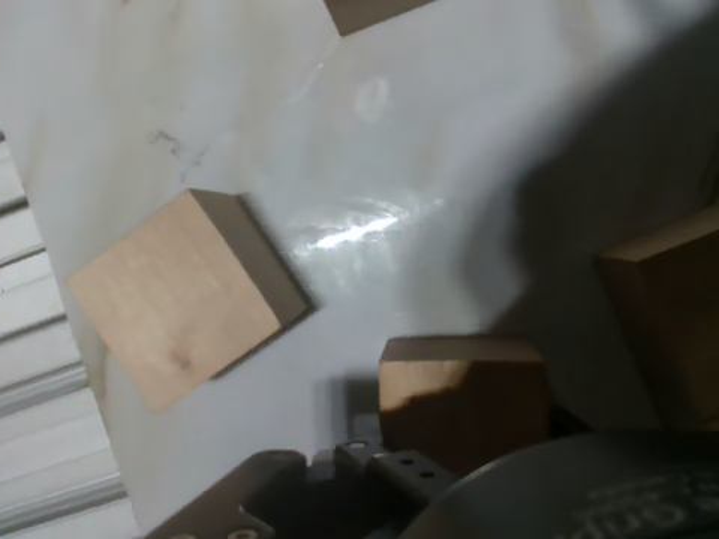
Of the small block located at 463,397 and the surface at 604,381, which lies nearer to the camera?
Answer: the small block located at 463,397
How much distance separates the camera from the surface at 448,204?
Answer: 24.1 centimeters
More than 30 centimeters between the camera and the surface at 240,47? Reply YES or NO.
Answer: NO
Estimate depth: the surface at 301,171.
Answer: 24.5 centimeters
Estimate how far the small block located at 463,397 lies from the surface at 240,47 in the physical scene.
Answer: 14.8 centimeters
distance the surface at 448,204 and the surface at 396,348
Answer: 5.9 centimeters
